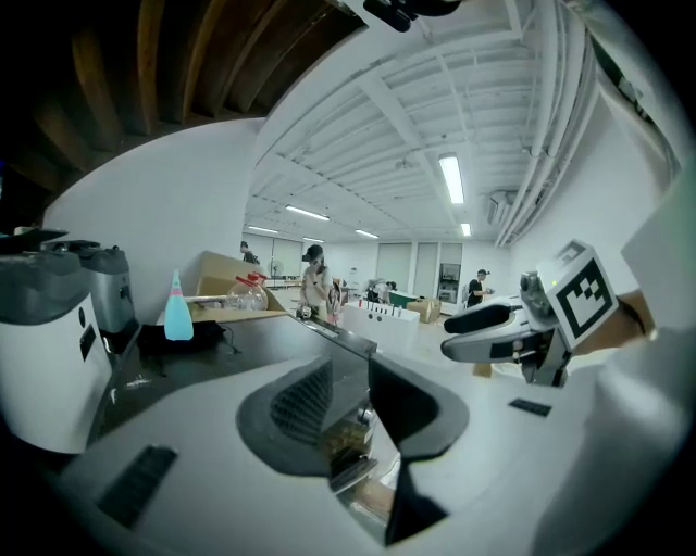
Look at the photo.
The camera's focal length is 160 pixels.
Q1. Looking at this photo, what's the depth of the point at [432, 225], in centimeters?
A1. around 440.0 centimeters

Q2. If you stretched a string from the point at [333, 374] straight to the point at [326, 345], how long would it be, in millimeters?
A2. around 139 millimeters

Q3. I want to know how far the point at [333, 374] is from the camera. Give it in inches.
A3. around 13.3 inches

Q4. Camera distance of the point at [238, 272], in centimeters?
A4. around 125.8 centimeters

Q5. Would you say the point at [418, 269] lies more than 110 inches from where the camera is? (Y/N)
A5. Y

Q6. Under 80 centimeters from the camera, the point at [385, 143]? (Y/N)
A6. N

